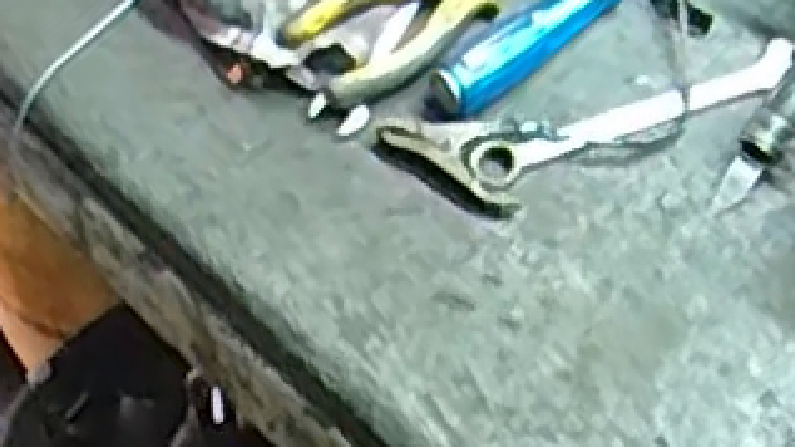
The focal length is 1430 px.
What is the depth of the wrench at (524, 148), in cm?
62.5
